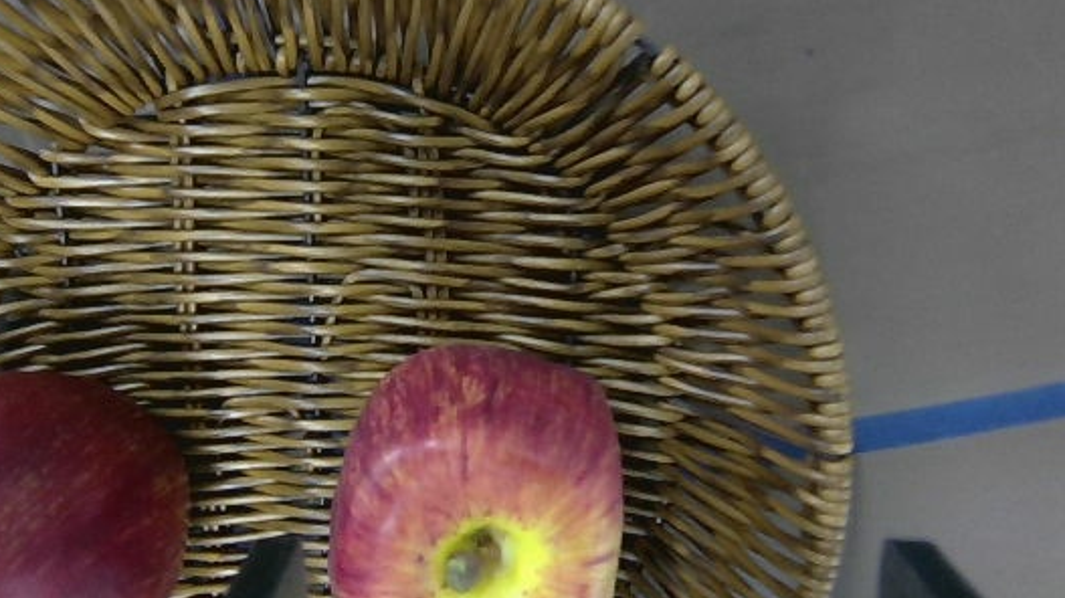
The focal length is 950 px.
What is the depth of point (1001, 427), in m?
0.275
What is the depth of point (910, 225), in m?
0.262
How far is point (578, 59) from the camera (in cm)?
22.0
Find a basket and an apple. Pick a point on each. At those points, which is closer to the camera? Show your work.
Basket: pixel (217, 152), depth ≈ 24.7 cm
Apple: pixel (477, 506), depth ≈ 20.5 cm
Compare the depths: 20.5 < 24.7
Closer: apple
